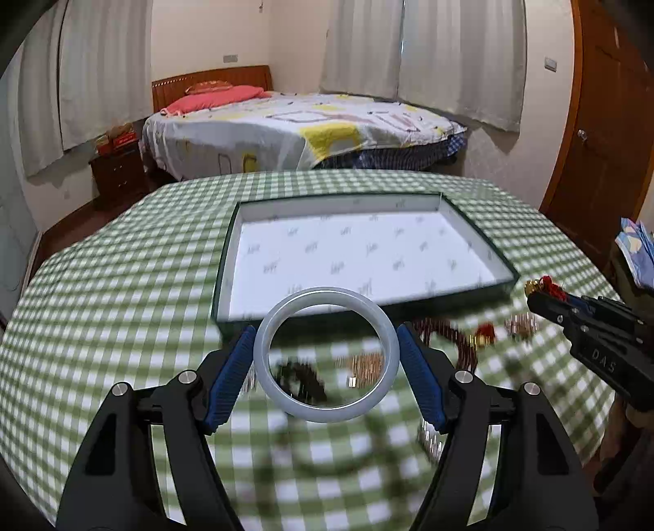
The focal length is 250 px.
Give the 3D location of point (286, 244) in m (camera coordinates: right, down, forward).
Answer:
(-0.051, -0.025, 0.318)

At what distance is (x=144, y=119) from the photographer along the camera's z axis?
4.931 ft

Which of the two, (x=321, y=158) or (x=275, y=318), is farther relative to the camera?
(x=321, y=158)

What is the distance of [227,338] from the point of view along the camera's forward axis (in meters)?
0.20

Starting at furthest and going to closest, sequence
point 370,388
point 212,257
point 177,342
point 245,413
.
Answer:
point 212,257, point 177,342, point 370,388, point 245,413

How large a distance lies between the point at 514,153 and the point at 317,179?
1556 millimetres

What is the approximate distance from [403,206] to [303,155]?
31.0cm

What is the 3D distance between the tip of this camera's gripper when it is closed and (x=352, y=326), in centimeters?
9.5

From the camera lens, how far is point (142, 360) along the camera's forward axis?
0.589ft

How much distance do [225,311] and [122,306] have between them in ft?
0.49

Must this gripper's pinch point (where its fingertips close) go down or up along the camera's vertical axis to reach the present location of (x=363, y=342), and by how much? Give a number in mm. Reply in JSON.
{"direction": "down", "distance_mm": 35}

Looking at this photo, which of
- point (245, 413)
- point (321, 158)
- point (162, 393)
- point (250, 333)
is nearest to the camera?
point (162, 393)

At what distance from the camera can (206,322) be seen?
22.3 centimetres

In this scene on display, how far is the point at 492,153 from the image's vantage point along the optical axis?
1337 millimetres

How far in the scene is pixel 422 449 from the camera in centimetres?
13.8

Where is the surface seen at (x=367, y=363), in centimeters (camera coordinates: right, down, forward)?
(3.4, 8.3, 19.5)

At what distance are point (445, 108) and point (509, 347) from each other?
1.70 m

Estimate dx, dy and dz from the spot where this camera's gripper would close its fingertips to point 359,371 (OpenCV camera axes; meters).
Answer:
(0.027, 0.053, 0.060)

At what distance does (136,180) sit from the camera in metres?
1.54

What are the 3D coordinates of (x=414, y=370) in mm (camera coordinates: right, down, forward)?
(35, 42, 89)

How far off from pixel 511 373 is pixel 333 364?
0.17 m

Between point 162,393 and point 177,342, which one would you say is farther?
point 177,342

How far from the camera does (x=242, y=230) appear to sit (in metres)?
0.34

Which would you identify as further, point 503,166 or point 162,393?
point 503,166

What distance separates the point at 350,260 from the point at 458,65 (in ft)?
5.56

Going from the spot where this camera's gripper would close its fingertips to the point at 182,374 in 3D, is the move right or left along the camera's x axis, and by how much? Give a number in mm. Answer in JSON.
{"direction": "left", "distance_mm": 49}

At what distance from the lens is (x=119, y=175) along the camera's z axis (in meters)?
1.40
